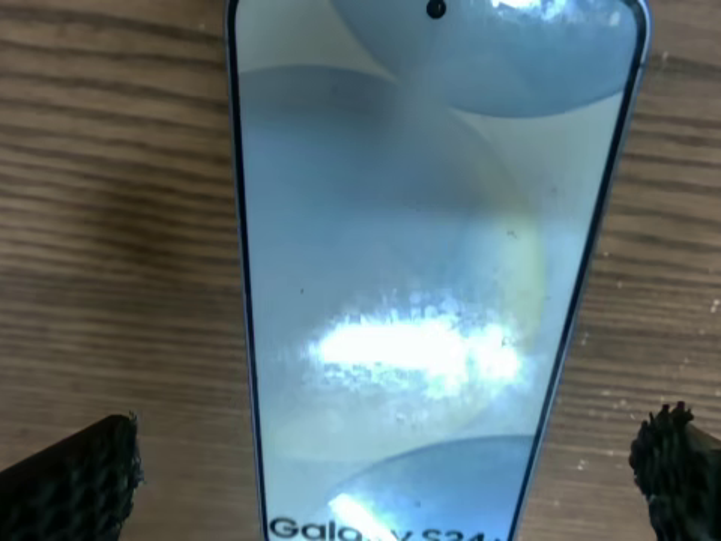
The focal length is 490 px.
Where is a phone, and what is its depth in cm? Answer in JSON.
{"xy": [430, 111], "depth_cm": 9.4}
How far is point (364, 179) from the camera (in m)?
0.101
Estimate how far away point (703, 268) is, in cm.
11.3
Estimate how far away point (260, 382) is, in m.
0.126
